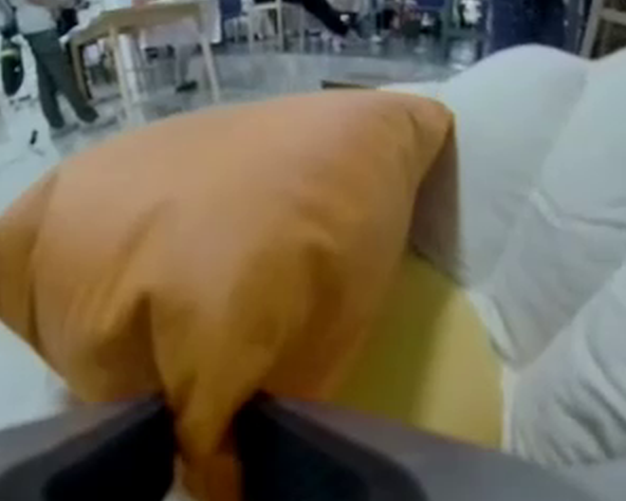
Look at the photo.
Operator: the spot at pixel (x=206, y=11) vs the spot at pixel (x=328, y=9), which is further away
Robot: Between the spot at pixel (x=206, y=11) and the spot at pixel (x=328, y=9), the more distant from the lens is the spot at pixel (x=328, y=9).
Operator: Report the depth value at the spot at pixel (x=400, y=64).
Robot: The estimated depth of the spot at pixel (x=400, y=64) from the camera is 176 centimetres.
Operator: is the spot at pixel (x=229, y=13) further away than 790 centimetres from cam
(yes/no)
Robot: no
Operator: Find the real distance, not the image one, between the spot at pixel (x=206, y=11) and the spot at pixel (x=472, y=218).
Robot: The 3D distance between the spot at pixel (x=206, y=11) and the spot at pixel (x=472, y=218) comes to 200 centimetres.
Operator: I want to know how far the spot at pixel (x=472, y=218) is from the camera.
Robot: The z-distance from the camera to the spot at pixel (x=472, y=218) is 43 centimetres.
